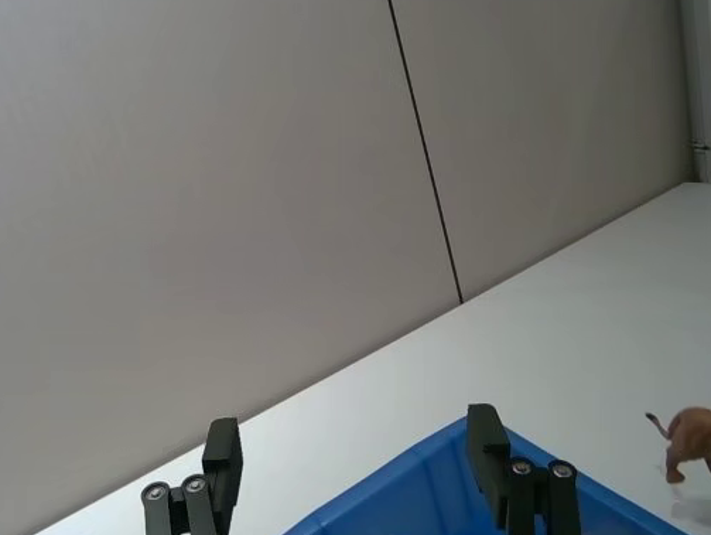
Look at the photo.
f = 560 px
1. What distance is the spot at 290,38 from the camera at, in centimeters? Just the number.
50.1
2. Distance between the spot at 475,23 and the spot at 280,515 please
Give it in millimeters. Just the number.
517
